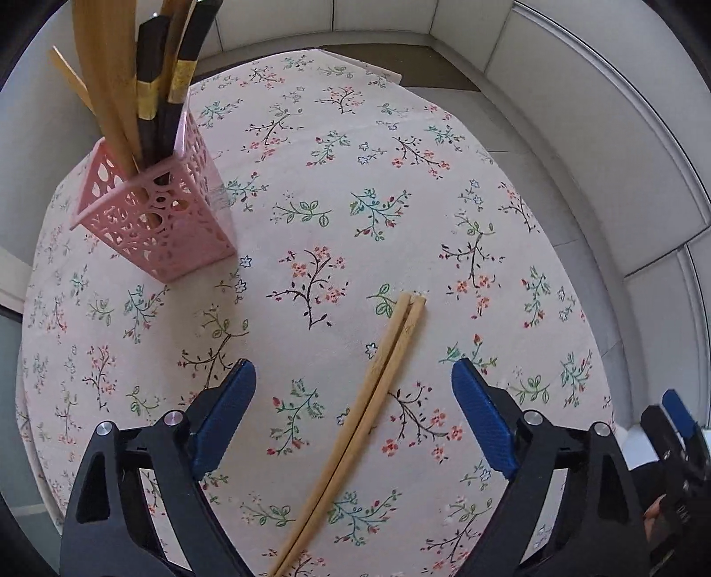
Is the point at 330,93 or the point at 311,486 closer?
the point at 311,486

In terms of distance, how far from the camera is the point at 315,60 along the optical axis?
0.257 m

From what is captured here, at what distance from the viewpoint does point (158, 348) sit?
6.25 inches

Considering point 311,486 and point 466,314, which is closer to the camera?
point 311,486

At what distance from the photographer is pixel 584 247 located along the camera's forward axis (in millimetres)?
533

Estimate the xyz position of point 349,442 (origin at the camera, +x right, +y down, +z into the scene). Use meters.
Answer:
(-0.004, 0.092, 0.148)

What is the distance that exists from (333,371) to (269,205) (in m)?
0.132

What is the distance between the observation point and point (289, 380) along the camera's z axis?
0.161 meters

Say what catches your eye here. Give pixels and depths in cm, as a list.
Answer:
- pink perforated holder [156,222]: 11.8 cm
- floral tablecloth [356,178]: 21.1 cm

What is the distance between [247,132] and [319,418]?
257mm

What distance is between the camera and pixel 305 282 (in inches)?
7.12

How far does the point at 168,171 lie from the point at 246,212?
10.2 centimetres

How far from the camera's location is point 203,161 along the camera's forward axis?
0.135m

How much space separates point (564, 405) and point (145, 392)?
12.86 inches

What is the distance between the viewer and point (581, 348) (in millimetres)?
177

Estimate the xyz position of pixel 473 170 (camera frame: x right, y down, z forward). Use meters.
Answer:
(0.111, -0.113, 0.223)

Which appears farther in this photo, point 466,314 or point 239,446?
point 466,314

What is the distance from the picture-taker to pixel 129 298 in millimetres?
167
